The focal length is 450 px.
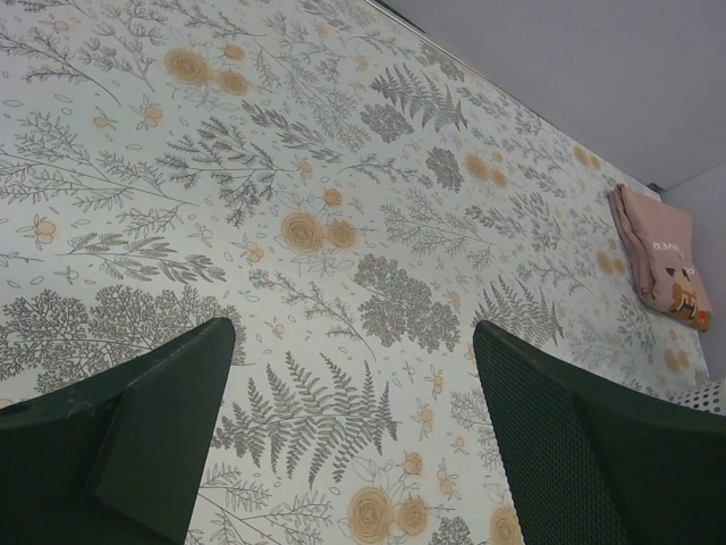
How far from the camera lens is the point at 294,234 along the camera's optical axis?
0.39 meters

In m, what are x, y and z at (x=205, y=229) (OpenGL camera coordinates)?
(-0.117, 0.037, -0.352)

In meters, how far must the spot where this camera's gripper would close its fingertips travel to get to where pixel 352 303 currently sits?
0.25

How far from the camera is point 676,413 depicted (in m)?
0.07

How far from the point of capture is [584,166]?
0.74 m

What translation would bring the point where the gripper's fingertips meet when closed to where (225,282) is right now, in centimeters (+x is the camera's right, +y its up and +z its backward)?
(-9.9, 1.4, -19.5)

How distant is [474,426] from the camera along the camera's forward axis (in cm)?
42.2

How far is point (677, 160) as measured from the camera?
2.717 feet

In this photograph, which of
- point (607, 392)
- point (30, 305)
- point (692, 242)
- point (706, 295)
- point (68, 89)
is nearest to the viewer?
point (607, 392)

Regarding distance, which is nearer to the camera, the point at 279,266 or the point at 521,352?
the point at 521,352

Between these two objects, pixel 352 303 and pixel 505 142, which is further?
pixel 505 142

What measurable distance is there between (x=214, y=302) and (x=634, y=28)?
68.4 cm

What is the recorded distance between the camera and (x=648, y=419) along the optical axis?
67 mm

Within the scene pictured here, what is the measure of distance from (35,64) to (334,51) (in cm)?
29.9

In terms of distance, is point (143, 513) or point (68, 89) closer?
point (143, 513)

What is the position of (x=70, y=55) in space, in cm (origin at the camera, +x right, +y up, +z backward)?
(-22.2, 17.4, -34.5)

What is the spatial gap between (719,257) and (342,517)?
0.84 metres

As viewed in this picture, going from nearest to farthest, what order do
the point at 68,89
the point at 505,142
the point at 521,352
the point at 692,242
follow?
the point at 521,352, the point at 68,89, the point at 505,142, the point at 692,242

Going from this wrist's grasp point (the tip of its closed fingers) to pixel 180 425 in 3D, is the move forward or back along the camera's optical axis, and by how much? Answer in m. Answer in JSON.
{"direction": "back", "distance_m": 0.041}

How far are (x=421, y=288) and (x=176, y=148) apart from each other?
25.9cm

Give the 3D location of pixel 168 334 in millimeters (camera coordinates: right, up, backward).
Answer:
(-130, -40, -310)

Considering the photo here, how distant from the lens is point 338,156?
0.46 m

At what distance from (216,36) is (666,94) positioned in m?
0.70

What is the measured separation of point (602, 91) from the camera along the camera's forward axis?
0.71 metres

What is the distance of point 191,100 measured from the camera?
387 millimetres

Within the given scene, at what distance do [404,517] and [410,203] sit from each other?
302mm

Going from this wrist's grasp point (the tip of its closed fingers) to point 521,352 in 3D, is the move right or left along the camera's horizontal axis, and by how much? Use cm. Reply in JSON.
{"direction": "right", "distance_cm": 4.3}
